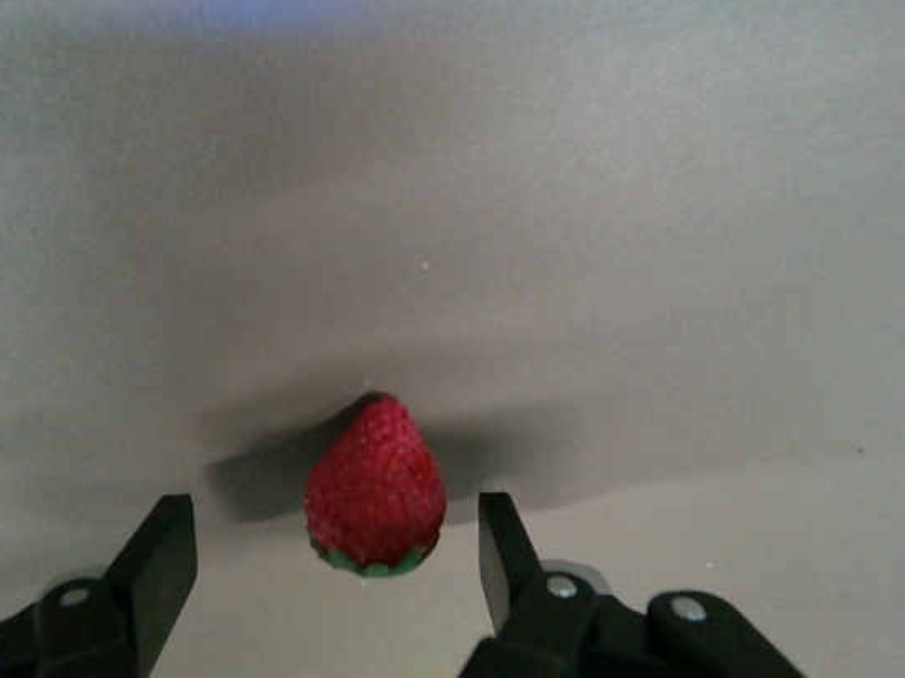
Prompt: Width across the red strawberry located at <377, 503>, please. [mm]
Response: Looks like 30 mm.

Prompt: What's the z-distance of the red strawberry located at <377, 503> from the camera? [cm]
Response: Maybe 13.5 cm.

